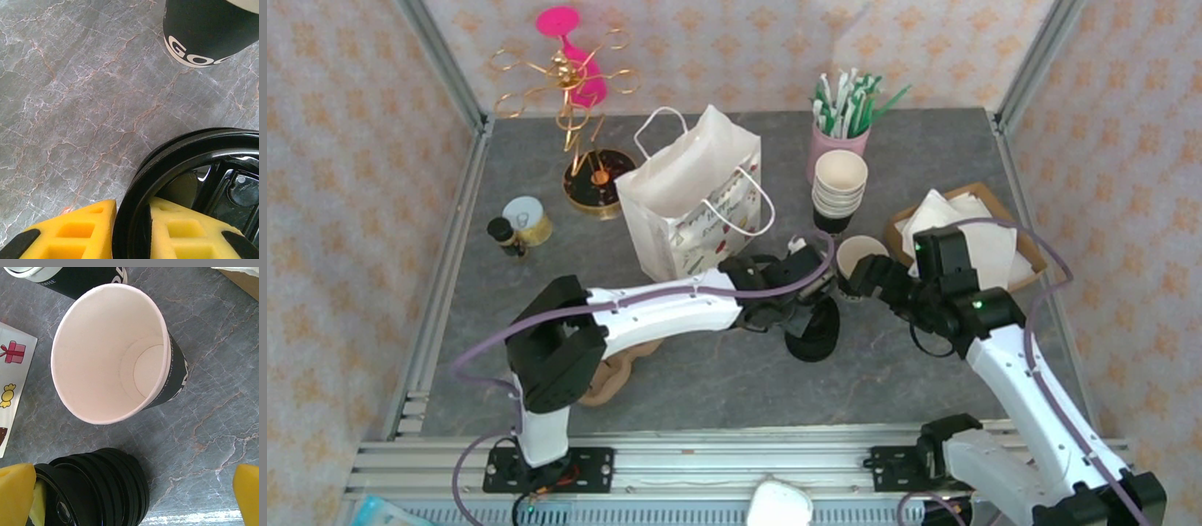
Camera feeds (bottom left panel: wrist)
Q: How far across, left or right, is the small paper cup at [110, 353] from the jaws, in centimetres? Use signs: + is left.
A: 2.2
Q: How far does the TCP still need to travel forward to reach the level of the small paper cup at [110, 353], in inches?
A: 4.7
